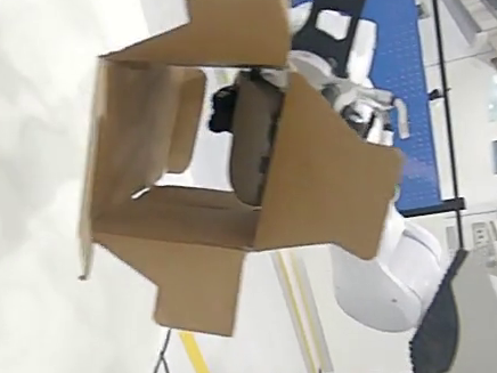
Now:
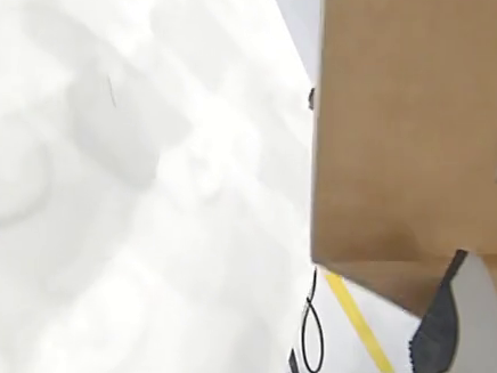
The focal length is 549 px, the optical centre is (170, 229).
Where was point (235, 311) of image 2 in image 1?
[111, 337]
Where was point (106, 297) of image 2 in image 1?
[9, 307]
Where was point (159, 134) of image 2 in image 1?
[64, 174]
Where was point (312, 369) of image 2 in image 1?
out of view
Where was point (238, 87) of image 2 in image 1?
hidden
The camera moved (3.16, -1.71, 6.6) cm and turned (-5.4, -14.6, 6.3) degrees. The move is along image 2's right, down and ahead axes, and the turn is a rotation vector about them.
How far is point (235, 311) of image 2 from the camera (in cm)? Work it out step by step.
In image 1: (111, 337)
Lens distortion: small
Without the rotation = (111, 337) rotated by (5.4, 14.6, -6.3) degrees = (261, 283)
Disparity in y = 283 − 311 = -28 px
Pixels from centre = 283 − 229 = 54 px
Depth = (focal length × move down − pixels from centre × move ahead) / disparity = (549 × (-1.71) − 54 × 6.6) / (-28) = (-938.79 − 356.4) / (-28) = -1295.19 / (-28) = 46.3 cm
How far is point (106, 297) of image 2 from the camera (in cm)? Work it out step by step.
In image 1: (9, 307)
Lens distortion: small
Without the rotation = (9, 307) rotated by (5.4, 14.6, -6.3) degrees = (160, 261)
Disparity in x = 160 − 106 = 54 px
Pixels from centre = 160 − 170 = -10 px
Depth = (focal length × move right − pixels from centre × move ahead) / disparity = (549 × 3.16 − (-10) × 6.6) / 54 = (1734.84 − (-66)) / 54 = 1800.84 / 54 = 33.3 cm
